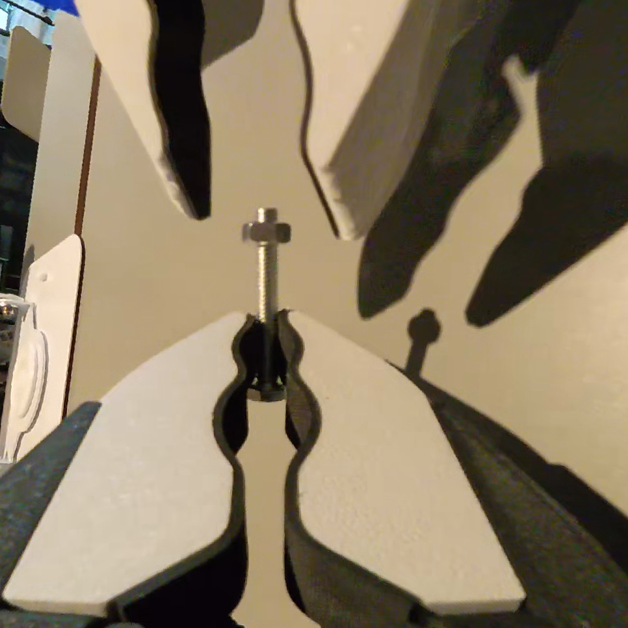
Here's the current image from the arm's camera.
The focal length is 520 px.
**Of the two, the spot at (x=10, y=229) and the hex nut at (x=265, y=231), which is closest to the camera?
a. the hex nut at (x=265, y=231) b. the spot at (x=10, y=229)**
a

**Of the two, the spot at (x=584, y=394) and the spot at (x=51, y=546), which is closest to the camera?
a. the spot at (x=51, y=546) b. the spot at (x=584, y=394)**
a

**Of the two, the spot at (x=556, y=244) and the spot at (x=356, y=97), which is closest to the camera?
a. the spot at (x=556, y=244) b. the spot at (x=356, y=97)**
b

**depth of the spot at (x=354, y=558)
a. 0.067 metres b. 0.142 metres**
a

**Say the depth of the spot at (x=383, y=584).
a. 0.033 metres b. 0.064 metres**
b

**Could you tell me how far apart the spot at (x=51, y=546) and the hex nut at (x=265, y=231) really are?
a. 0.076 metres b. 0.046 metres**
a

